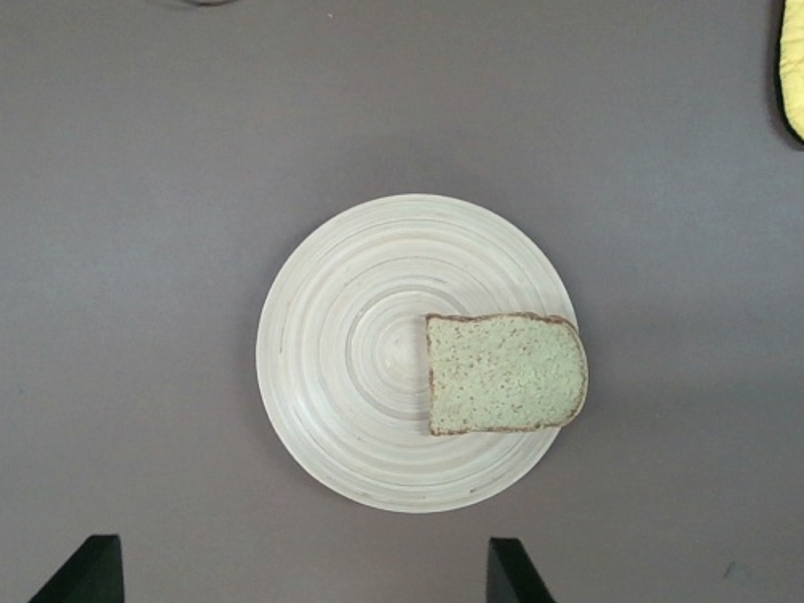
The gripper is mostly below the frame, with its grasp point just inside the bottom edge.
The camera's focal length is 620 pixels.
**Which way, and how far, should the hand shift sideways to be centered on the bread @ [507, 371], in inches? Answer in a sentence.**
The lateral move that lines the hand up with the bread @ [507, 371] is 6.4 inches to the right.

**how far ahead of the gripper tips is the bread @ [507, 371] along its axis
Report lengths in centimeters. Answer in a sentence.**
In the pointing direction, the distance still to close between the jaws and the bread @ [507, 371] is 41.3 centimeters.

